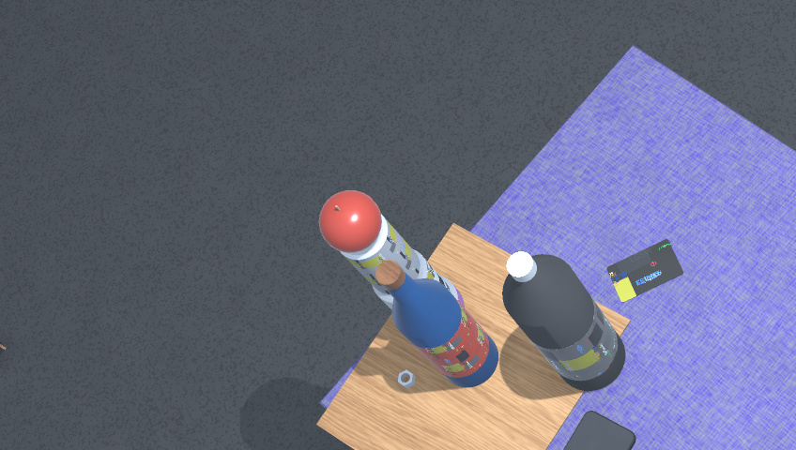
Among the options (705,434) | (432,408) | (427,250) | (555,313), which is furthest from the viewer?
(427,250)

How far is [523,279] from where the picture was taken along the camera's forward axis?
1926 millimetres

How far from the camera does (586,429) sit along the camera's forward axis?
214.8 cm

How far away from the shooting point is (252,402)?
10.219 feet

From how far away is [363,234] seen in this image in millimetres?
2006

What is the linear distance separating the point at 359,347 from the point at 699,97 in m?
0.999

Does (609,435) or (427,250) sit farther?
(427,250)

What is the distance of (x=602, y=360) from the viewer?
210.8cm

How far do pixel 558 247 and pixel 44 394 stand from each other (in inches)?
53.53

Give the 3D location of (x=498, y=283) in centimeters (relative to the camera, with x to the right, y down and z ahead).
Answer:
(13.1, 7.6, 227.5)

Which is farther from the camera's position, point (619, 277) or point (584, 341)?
point (619, 277)

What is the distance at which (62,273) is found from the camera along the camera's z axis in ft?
11.067

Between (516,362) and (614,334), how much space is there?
15.0 cm

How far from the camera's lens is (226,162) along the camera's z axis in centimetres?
334.2

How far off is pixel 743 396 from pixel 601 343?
186mm

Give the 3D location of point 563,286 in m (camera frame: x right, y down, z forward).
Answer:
(0.185, 0.069, 1.962)

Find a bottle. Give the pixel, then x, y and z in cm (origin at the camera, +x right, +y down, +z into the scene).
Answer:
(439,326), at (4.9, 12.0, 206.6)

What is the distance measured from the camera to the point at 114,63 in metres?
3.536
